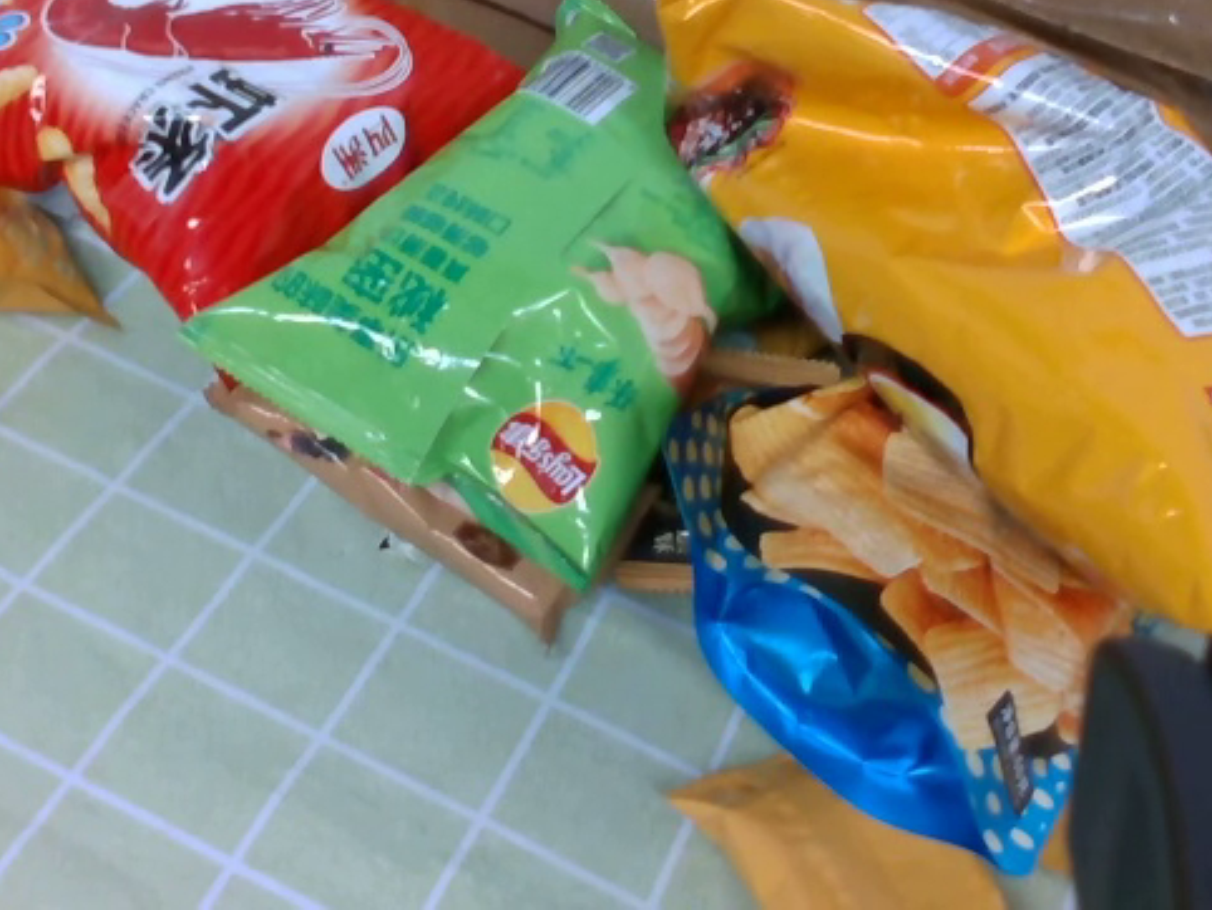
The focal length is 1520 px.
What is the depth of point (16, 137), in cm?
47.0
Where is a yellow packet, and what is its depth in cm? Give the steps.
Position in the image: (1019, 237)
Opposite edges: (898, 414), (1166, 104)
Size in pixels = sqrt((1166 - 898)^2 + (414 - 104)^2) = 410 px
Physical size: about 10.4 cm
Distance = focal length * physical size / size in pixels = 1520 * 10.4 / 410 = 38.6 cm
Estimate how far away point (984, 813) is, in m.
0.35
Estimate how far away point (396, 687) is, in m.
0.41
